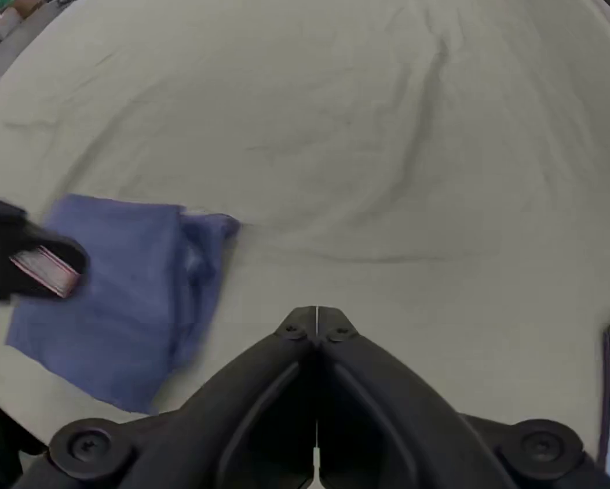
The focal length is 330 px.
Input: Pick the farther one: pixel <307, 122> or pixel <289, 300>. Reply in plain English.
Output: Pixel <307, 122> lies farther out.
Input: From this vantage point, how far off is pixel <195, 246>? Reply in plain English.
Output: The depth is 28.8 cm.
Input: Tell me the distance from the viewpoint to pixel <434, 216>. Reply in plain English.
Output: 27.8 cm from the camera.
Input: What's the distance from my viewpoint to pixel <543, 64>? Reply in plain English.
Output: 32.2 cm or so.
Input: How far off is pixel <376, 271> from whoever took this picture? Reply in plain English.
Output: 27.0 cm, roughly.
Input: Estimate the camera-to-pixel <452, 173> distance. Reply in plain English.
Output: The depth is 29.1 cm.
